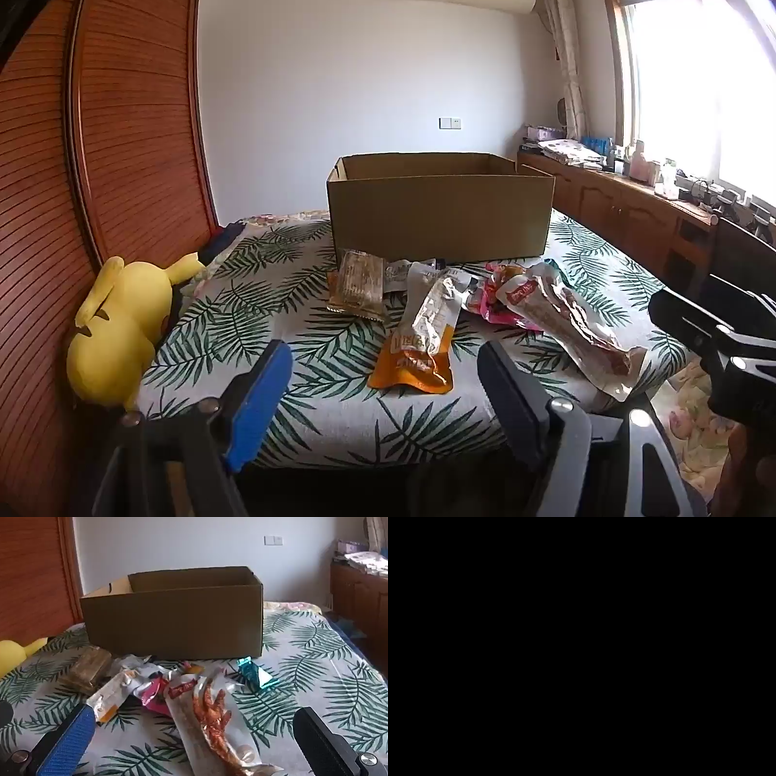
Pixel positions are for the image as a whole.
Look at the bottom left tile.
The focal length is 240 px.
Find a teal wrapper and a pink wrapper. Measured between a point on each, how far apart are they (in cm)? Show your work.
Teal wrapper: pixel (253, 673), depth ~ 32.4 cm
Pink wrapper: pixel (154, 696), depth ~ 29.1 cm
Offset across the image ~ 13.5 cm
Depth offset = 32.4 - 29.1 = 3.3 cm
Straight-line distance = sqrt(offset across the image**2 + depth offset**2) = sqrt(13.5**2 + 3.3**2) = 13.9 cm
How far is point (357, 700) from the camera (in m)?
0.253
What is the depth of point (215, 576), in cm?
56.3
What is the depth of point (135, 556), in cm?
219.9
